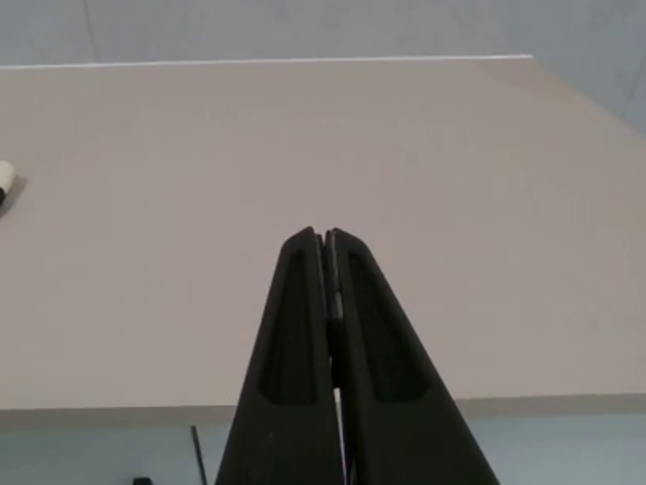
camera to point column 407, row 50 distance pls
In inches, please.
30.7 in
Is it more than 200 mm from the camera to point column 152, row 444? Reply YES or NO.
YES
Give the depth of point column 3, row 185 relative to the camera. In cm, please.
42.3 cm
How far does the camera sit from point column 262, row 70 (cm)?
65.0 cm
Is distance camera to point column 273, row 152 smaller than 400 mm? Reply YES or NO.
NO
